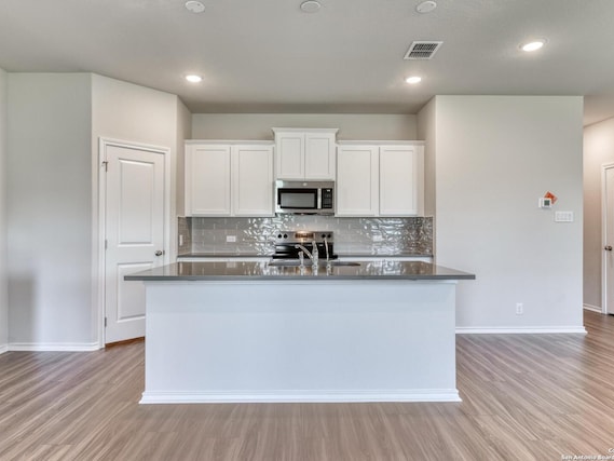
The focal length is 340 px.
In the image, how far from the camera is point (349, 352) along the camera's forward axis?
2389 millimetres

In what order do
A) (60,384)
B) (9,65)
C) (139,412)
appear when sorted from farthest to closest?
(9,65) → (60,384) → (139,412)

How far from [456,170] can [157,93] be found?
11.7ft

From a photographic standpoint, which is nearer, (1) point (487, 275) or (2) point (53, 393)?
(2) point (53, 393)

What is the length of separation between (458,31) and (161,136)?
3.17 m

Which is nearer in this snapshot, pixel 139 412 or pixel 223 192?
pixel 139 412

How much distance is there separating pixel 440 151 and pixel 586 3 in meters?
1.79

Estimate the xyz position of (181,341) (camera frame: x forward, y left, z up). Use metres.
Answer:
(2.37, 0.87, -0.77)

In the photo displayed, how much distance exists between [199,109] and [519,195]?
4161 millimetres

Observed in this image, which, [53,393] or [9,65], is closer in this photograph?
[53,393]

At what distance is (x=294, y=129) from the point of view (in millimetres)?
4239

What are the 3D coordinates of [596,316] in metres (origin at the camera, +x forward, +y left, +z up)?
(4.68, -4.00, -1.19)

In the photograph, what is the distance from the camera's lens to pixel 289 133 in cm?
427

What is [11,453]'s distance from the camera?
1842mm

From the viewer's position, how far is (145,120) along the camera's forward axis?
3804 millimetres

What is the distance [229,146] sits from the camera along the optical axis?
14.3 ft

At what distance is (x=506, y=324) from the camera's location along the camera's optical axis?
394cm

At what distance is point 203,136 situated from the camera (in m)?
4.74

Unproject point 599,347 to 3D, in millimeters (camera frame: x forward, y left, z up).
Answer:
(3458, -2986, -1189)

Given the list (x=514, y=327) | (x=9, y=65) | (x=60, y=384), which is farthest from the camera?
(x=514, y=327)

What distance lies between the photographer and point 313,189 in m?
4.28

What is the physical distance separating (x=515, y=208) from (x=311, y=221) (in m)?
2.50

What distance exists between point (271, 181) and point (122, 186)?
1689 millimetres
